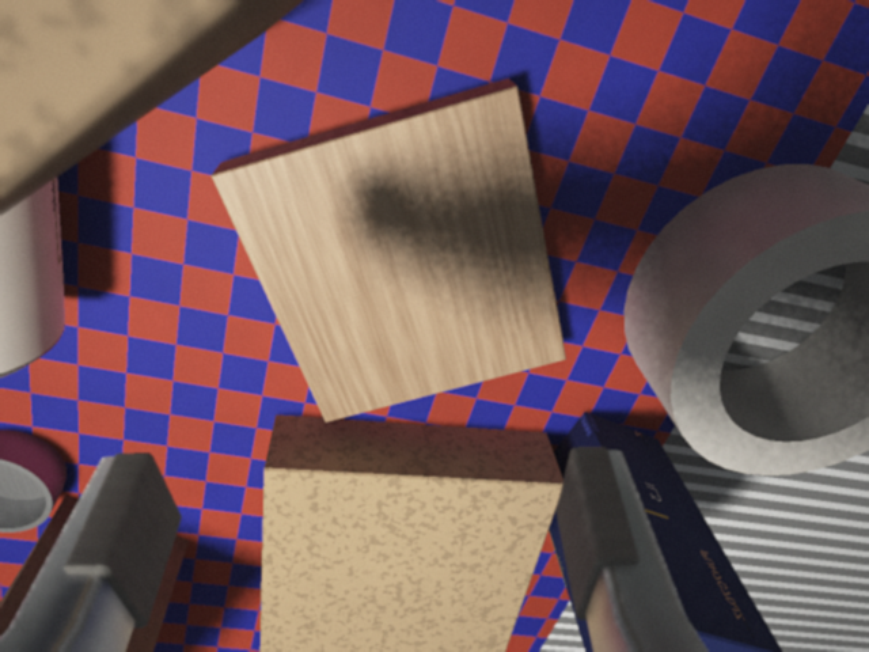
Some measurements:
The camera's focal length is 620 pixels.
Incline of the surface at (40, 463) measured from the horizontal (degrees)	88
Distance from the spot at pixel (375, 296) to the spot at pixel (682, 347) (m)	0.11
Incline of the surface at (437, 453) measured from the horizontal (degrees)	90
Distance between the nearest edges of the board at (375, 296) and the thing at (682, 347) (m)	0.03
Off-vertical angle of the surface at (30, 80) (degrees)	90
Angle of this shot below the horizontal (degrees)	59
